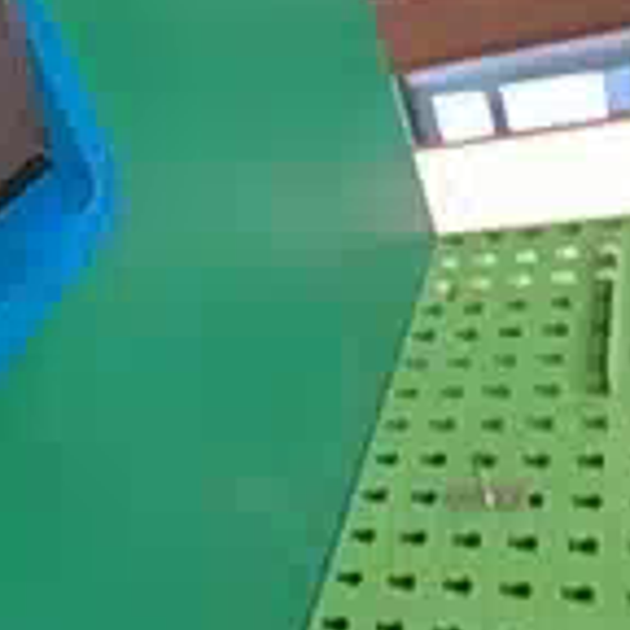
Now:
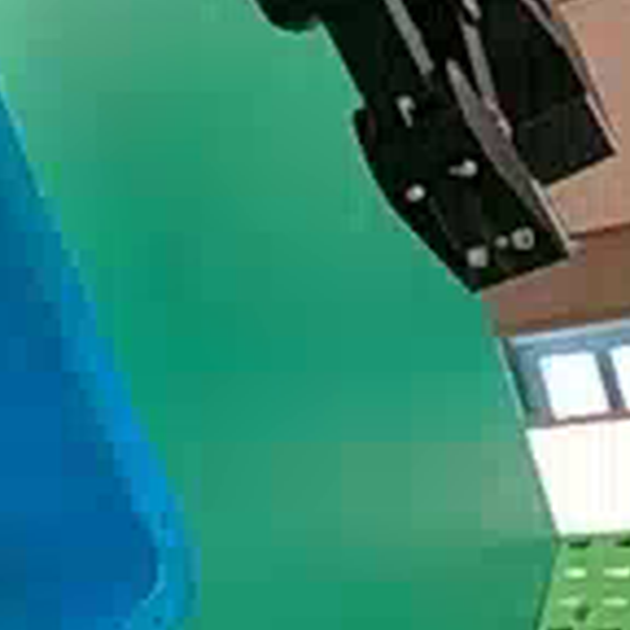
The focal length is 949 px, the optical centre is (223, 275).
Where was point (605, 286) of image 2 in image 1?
[500, 21]
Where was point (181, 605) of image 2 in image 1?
[112, 220]
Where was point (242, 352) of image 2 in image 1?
[152, 46]
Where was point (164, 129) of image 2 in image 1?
out of view
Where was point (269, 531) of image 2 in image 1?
[180, 204]
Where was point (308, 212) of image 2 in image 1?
out of view
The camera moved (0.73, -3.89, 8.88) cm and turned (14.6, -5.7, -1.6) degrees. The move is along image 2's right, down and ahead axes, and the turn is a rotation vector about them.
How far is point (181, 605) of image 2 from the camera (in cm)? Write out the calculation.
Match in image 1: (112, 220)
Lens distortion: small
Corrected for the turn = (112, 220) rotated by (-14.6, 5.7, 1.6) degrees = (204, 462)
Disparity in y = 462 - 605 = -143 px
Pixels from centre = 462 - 275 = 187 px
Depth = (focal length × move down - pixels from centre × move ahead) / disparity = (949 × (-3.89) - 187 × 8.88) / (-143) = (-3691.61 - 1660.56) / (-143) = -5352.17 / (-143) = 37.4 cm
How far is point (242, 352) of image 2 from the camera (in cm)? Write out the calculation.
Match in image 1: (152, 46)
Lens distortion: small
Corrected for the turn = (152, 46) rotated by (-14.6, 5.7, 1.6) degrees = (251, 292)
Disparity in y = 292 - 352 = -60 px
Pixels from centre = 292 - 275 = 17 px
Depth = (focal length × move down - pixels from centre × move ahead) / disparity = (949 × (-3.89) - 17 × 8.88) / (-60) = (-3691.61 - 150.96) / (-60) = -3842.57 / (-60) = 64.0 cm
